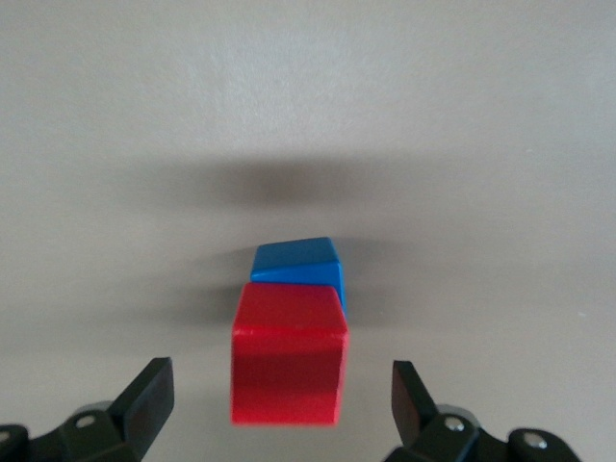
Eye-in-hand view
[INFO] gripper lateral delta to the red block at pixel 289,353: 0.2 centimetres right
[INFO] the blue block at pixel 300,261 side-to-side offset from the fingertips: 0.6 centimetres right
[INFO] depth at the red block at pixel 289,353: 15.4 centimetres
[INFO] fingers to the blue block at pixel 300,261 forward along the approach axis: 5.2 centimetres
[INFO] Vertical end effector aim correction toward the red block at pixel 289,353 (wrist cam): up
